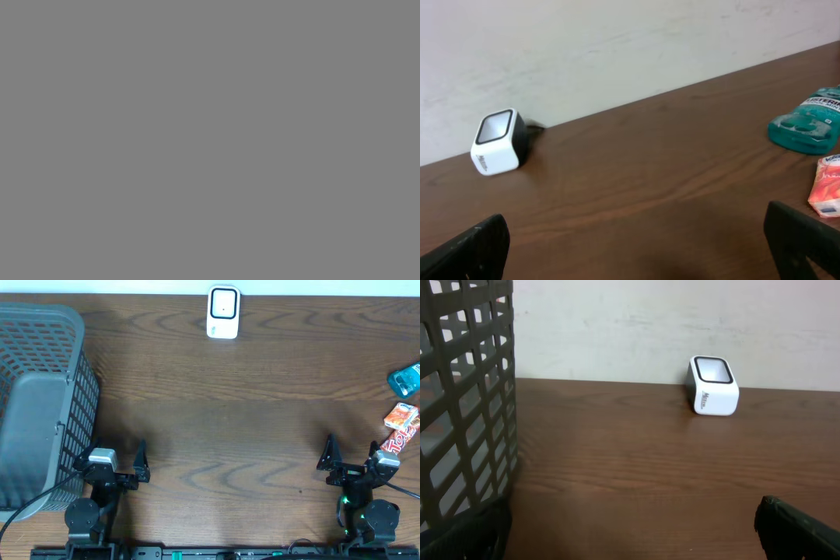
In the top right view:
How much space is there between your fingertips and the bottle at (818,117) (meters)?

About 0.341 m.

